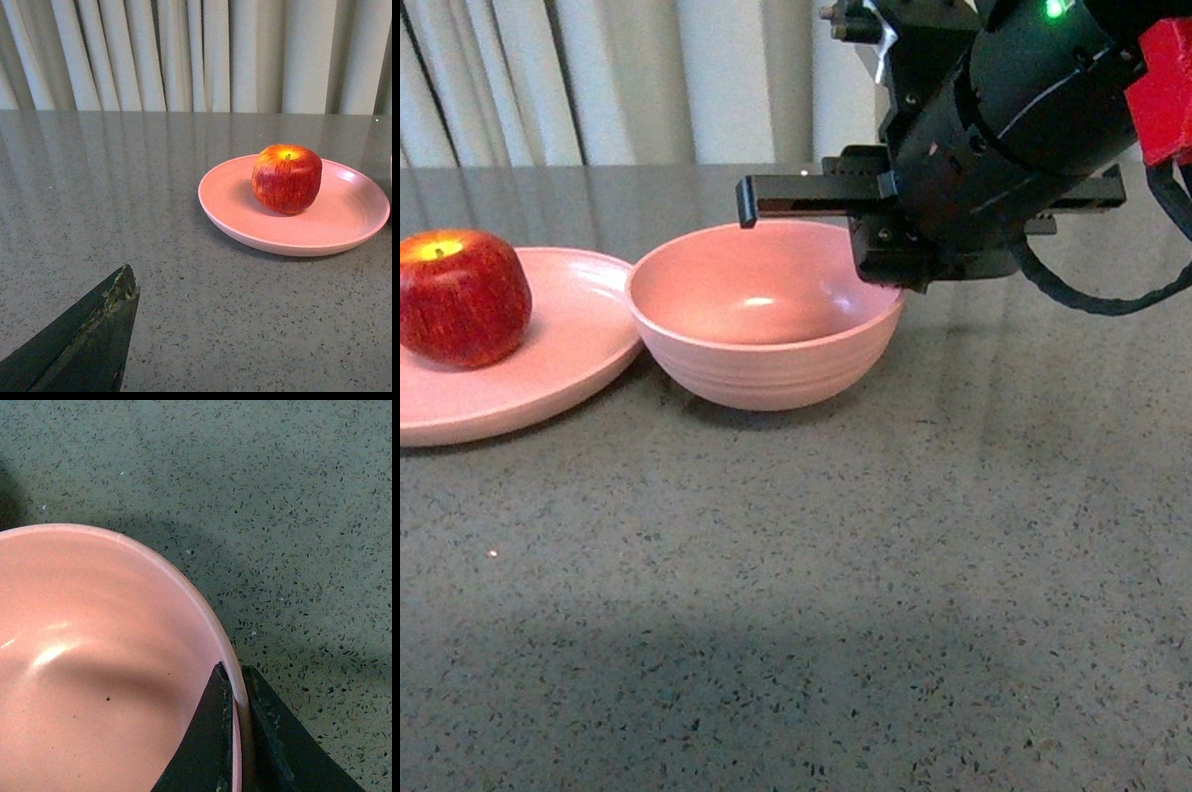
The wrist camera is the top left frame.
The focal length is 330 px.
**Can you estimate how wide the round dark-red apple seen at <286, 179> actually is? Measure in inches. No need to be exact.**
approx. 3 inches

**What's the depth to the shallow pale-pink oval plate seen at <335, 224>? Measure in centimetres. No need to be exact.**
approx. 33 centimetres

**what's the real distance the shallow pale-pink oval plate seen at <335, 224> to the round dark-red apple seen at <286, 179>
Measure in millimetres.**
approx. 74 millimetres

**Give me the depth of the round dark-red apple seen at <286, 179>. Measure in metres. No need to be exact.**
approx. 0.31 metres

